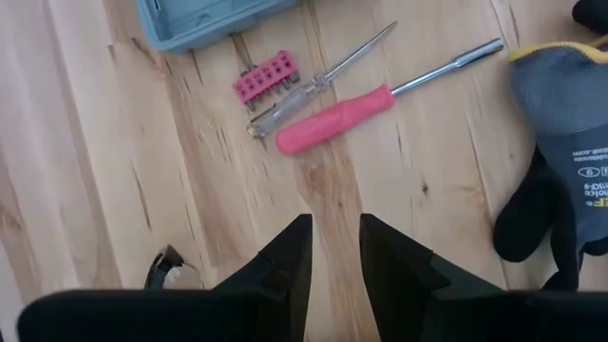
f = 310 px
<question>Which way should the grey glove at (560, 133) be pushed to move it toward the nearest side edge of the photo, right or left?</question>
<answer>right</answer>
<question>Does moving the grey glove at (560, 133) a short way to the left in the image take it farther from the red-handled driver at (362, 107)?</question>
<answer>no</answer>
